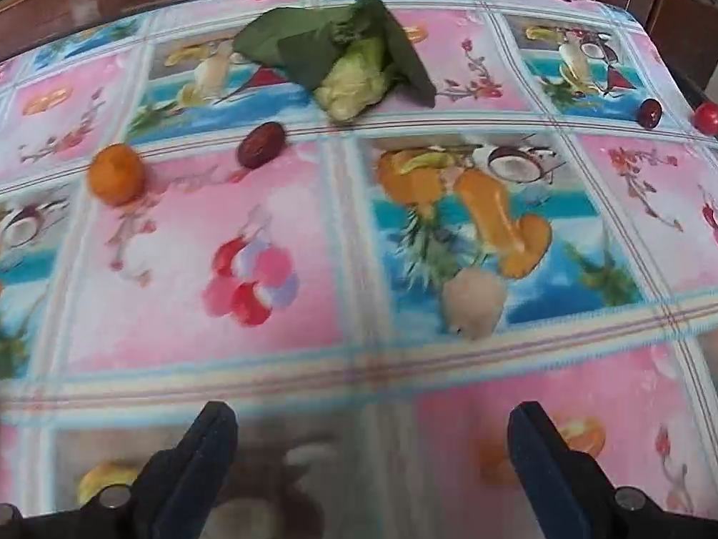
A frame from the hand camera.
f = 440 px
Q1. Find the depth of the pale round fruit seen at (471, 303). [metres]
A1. Approximately 0.158 metres

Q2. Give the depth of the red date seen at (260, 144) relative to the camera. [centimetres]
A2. Approximately 20.9 centimetres

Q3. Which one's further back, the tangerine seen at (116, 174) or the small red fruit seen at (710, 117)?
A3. The small red fruit

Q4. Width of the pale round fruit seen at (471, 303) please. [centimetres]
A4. Approximately 2.5 centimetres

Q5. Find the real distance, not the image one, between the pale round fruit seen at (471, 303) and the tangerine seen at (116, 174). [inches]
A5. Approximately 7.0 inches

